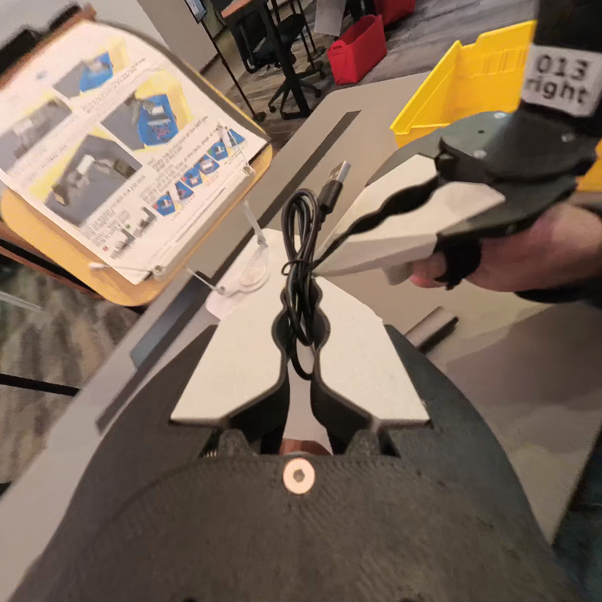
Seen from the camera, the grey table seen at (508,374) lies at a depth of 262 mm.
Seen from the camera, the red bag seen at (358,49) lies at a depth of 2097 mm.
Seen from the camera, the round wooden table seen at (58,257) lies at a depth of 342 mm.
Seen from the camera, the dark grey bar seen at (430,325) lies at a depth of 306 mm.
